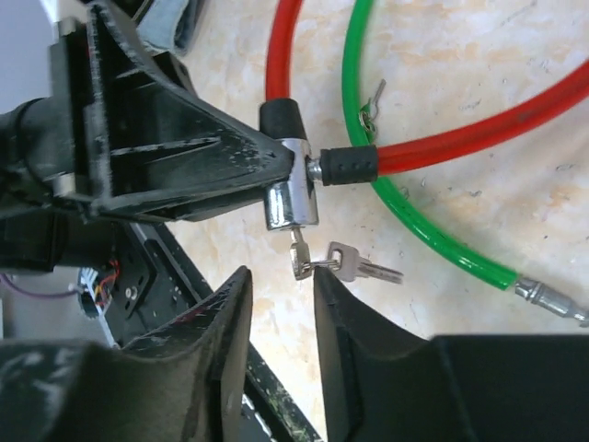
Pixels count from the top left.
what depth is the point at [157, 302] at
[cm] Around 37.4 cm.
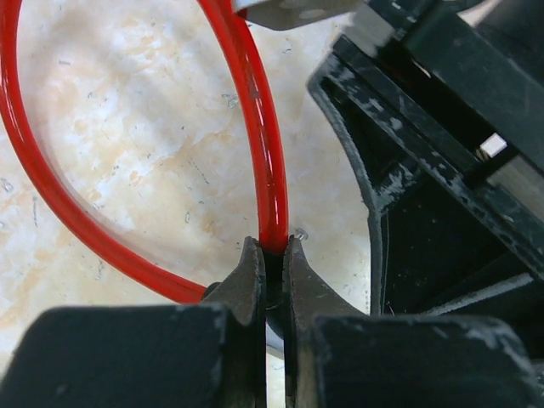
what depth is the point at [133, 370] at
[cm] Around 3.1 cm.
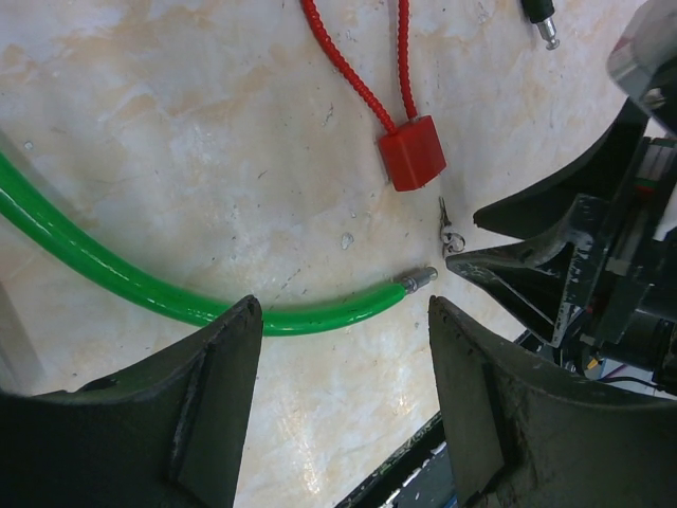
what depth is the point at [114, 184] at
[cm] Around 14.7 cm.
